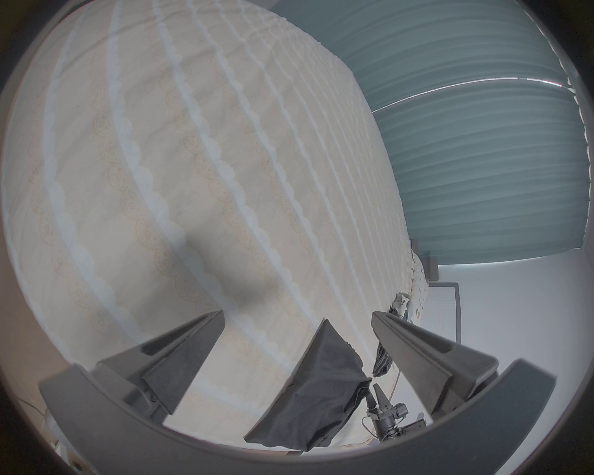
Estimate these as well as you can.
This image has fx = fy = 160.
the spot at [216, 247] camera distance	14.4 cm.
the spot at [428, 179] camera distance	112.4 cm.
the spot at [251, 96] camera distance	17.8 cm.
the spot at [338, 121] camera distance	37.8 cm.
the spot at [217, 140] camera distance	14.7 cm.
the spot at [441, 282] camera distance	121.8 cm.
